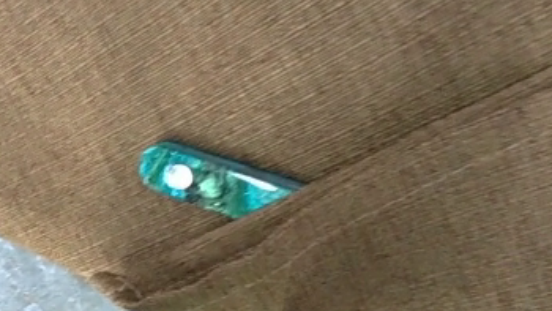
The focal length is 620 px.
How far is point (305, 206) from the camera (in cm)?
14.6
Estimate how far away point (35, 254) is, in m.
0.19
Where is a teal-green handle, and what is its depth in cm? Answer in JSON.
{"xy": [216, 179], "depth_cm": 15.0}
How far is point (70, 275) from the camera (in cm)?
18.8
